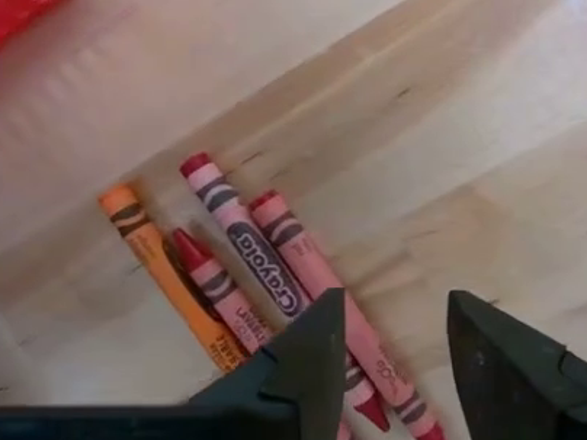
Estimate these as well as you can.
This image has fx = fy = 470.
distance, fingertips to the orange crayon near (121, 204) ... 81 millimeters
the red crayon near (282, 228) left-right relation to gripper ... left
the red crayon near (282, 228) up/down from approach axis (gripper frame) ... 13 millimeters up
